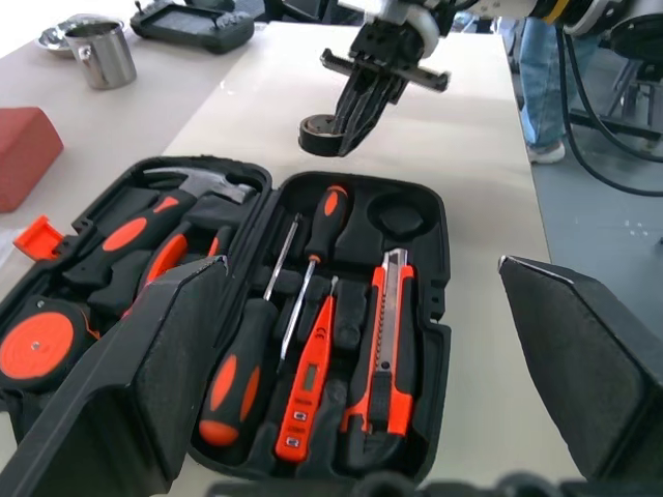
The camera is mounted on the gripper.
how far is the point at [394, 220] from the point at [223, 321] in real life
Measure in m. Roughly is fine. 0.16m
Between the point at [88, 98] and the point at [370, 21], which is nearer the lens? The point at [370, 21]
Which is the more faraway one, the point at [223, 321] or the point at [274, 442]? The point at [223, 321]
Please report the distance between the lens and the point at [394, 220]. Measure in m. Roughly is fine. 0.34m
